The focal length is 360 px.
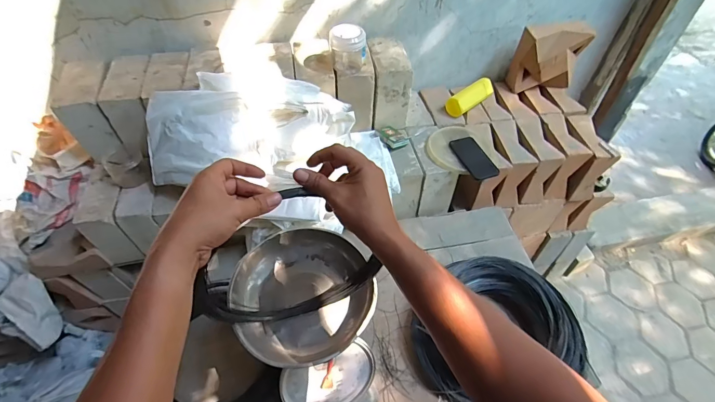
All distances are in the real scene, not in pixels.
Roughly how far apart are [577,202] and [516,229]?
0.711 feet

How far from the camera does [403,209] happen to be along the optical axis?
1087 millimetres

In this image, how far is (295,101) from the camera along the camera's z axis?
897 mm

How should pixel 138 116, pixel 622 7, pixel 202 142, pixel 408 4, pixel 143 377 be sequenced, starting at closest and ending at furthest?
pixel 143 377, pixel 202 142, pixel 138 116, pixel 408 4, pixel 622 7

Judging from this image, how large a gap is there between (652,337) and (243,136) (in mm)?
1855

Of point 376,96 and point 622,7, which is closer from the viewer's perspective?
point 376,96

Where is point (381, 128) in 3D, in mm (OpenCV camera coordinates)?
(74, -223, 1111)

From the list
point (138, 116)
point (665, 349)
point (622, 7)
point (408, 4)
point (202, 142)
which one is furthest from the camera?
point (665, 349)

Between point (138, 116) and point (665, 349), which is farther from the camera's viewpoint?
point (665, 349)

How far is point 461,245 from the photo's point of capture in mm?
1023

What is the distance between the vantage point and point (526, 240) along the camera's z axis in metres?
1.376

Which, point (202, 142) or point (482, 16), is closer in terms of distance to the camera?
point (202, 142)

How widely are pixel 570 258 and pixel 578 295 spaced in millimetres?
249

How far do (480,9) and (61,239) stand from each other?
142.1 cm

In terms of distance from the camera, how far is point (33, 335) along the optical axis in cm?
97.8

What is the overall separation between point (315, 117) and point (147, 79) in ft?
1.481

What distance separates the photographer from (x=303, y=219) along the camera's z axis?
0.839m

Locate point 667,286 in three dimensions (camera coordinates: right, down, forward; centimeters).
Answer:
(149.0, 41.3, 174.3)

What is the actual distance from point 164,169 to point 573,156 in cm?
112.4

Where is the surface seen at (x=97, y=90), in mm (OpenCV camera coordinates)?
(-661, -283, 925)

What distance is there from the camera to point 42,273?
1004 millimetres

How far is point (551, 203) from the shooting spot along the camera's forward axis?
1.227 meters

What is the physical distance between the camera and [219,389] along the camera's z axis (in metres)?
0.794
